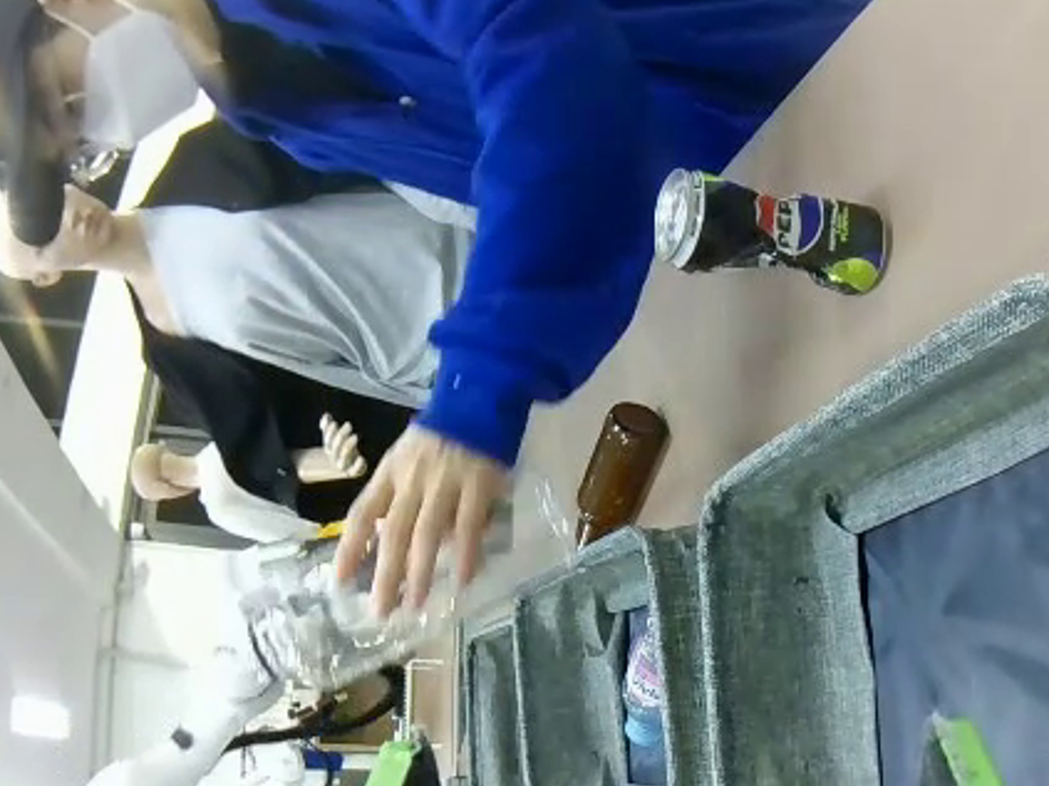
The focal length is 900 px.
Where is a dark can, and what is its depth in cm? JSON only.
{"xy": [717, 224], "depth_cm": 46.8}
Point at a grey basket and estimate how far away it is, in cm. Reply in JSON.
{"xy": [1047, 363], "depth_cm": 34.4}
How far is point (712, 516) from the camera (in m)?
0.498
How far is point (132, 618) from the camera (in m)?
5.236
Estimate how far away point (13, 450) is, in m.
3.262
